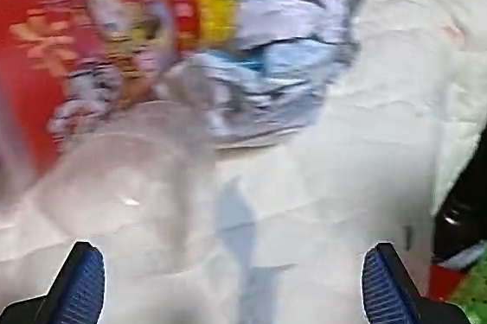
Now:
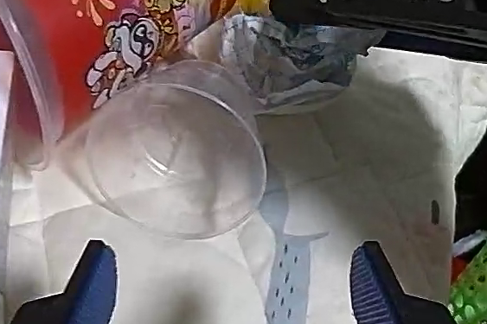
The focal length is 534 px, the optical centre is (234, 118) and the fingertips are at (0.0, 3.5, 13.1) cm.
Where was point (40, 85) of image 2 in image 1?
[6, 134]
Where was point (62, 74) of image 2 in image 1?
[27, 124]
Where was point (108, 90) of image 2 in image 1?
[75, 134]
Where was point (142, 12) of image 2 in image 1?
[103, 59]
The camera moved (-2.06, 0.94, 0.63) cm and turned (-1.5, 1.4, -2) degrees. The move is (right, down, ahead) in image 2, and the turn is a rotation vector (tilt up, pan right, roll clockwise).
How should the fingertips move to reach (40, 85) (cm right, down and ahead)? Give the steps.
Match in image 1: (6, 134)
Lens distortion: too large to triangulate
Estimated depth ~ 16.1 cm
Right of the camera ~ -6.1 cm
Down from the camera ~ -1.1 cm
Offset = (right, down, depth) - fingertips = (-6.1, -1.1, 16.1) - (0.0, 3.5, 13.1) = (-6.1, -4.6, 3.0) cm
Between the fingers? no
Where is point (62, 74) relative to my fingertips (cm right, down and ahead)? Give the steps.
Match in image 1: (27, 124)
Lens distortion: too large to triangulate
Estimated depth ~ 16.5 cm
Right of the camera ~ -5.5 cm
Down from the camera ~ -1.4 cm
Offset = (right, down, depth) - fingertips = (-5.5, -1.4, 16.5) - (0.0, 3.5, 13.1) = (-5.5, -4.9, 3.4) cm
Between the fingers? no
